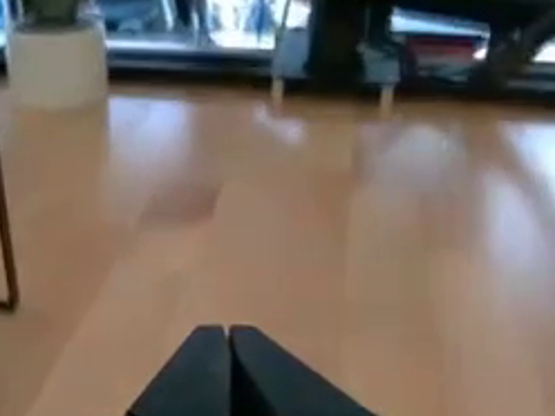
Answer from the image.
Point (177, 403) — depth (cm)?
~7.7 centimetres
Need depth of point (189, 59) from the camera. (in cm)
~80.5 centimetres
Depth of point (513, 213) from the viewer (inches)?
~21.7 inches
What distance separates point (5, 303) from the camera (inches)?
~15.8 inches
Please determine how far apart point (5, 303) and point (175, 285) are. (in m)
~0.102 metres
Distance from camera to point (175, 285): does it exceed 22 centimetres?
yes
